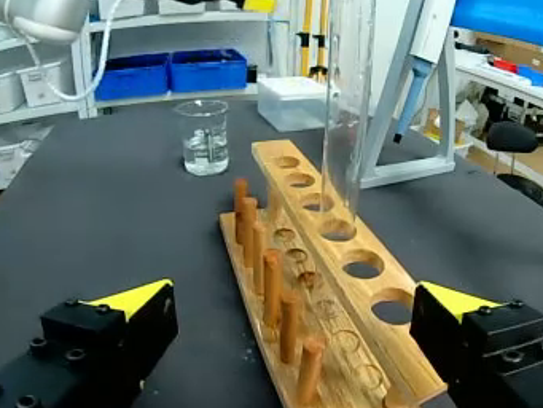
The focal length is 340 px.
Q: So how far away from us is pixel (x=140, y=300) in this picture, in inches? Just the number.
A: 3.7
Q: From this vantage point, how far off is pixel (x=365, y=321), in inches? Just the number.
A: 5.2
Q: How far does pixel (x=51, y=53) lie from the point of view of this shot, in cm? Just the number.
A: 167.6
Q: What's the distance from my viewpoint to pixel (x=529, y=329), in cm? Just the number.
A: 6.0
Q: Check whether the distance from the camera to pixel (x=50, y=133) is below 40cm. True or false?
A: false
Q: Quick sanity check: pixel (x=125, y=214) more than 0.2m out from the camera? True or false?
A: true
